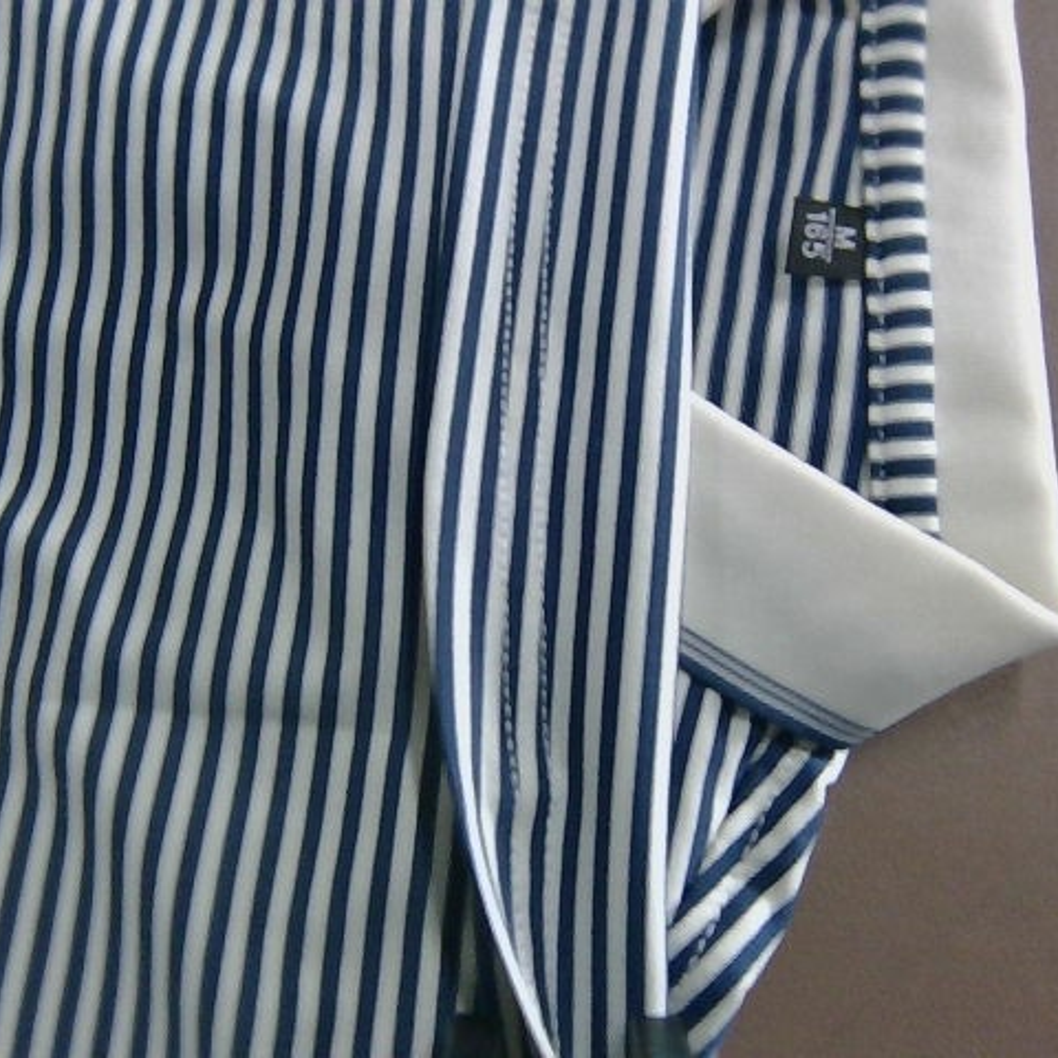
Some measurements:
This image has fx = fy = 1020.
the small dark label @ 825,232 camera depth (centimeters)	18.4
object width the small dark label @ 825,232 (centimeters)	1.3
